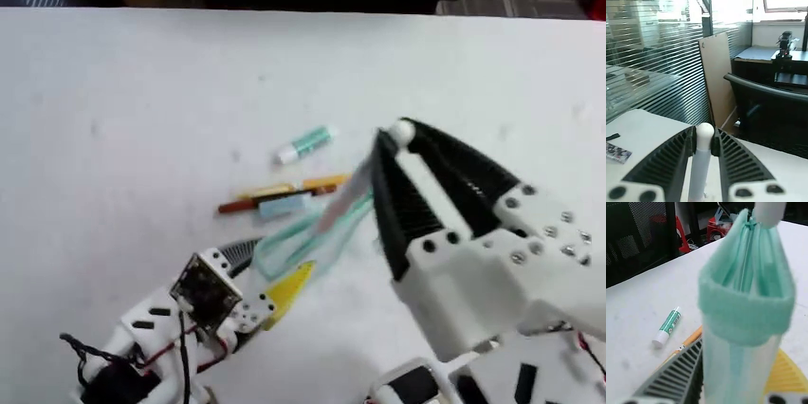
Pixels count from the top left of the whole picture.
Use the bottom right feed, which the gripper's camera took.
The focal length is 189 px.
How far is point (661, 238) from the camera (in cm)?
63.5
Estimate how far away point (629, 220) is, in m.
0.52
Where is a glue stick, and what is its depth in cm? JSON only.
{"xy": [668, 326], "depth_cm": 32.2}
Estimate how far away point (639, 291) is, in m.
0.43
